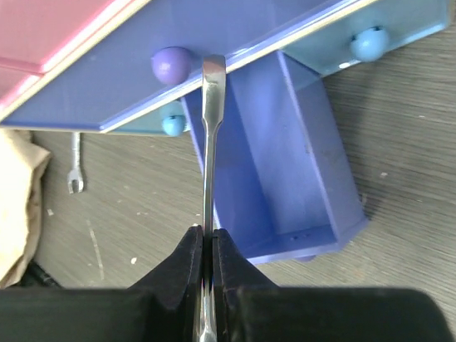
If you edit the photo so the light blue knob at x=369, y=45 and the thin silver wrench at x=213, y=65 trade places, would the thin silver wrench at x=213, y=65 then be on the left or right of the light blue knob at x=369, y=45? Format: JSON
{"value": "right"}

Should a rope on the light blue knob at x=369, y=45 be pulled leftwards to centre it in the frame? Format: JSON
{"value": "yes"}

